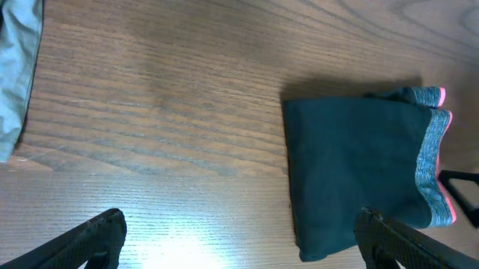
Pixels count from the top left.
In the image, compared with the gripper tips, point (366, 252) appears lower.
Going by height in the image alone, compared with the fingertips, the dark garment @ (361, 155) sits higher.
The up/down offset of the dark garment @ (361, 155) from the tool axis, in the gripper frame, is 93 mm down.
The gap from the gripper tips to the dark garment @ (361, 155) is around 275 mm.
